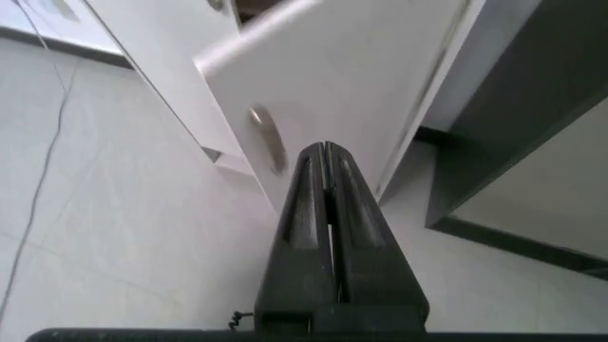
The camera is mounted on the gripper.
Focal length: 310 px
Operator: How far into the scene is the point at [84, 164], counting from the camera (centimeters)? No need to be exact. Use a full sentence.
Robot: The camera sees the point at [84, 164] at a depth of 111 cm.
Operator: Report the depth difference of the point at [74, 104] with respect to the point at [236, 251]. Measure in centimeters. No need to be exact. Use a full sentence.
Robot: The point at [74, 104] is more remote from the camera than the point at [236, 251] by 22 cm.
Operator: Checking: how far is the point at [63, 187] from the point at [119, 166] (centimeters)? No need to be exact. Use a full sentence.
Robot: The point at [63, 187] and the point at [119, 166] sit about 23 cm from each other.
Operator: Tell me the distance from the viewpoint to the point at [63, 187]. Measure in centimeters. No need to be exact. Use a full sentence.
Robot: Looking through the camera, the point at [63, 187] is about 111 cm away.
Operator: What distance separates the point at [240, 232] from the camera (centimeters)? No need to be exact. Use a full sentence.
Robot: The distance from the camera to the point at [240, 232] comes out to 101 cm.
Operator: What is the true 3D distance from the point at [84, 164] to the point at [74, 104] (centimeters)? No need to be exact. Use a full sentence.
Robot: A string stretched from the point at [84, 164] to the point at [74, 104] would measure 28 cm.
Operator: If you stretched a string from the point at [240, 232] straight to the point at [236, 251], how long would it be (centimeters)? No need to be exact. Use a full sentence.
Robot: Measured in 3D, the distance from the point at [240, 232] to the point at [236, 251] is 6 cm.
